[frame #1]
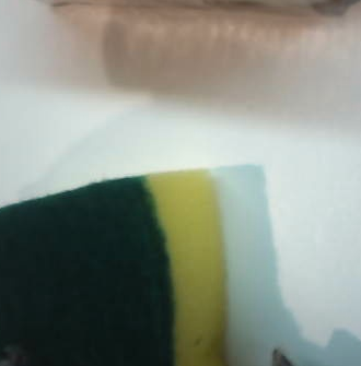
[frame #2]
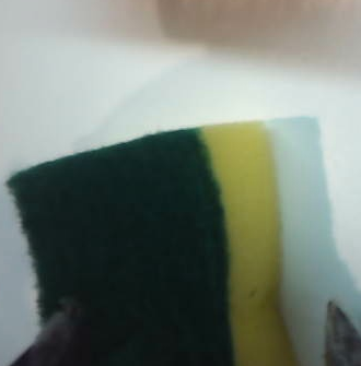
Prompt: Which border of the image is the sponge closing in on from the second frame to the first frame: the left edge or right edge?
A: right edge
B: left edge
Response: B

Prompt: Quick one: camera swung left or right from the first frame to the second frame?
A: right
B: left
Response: B

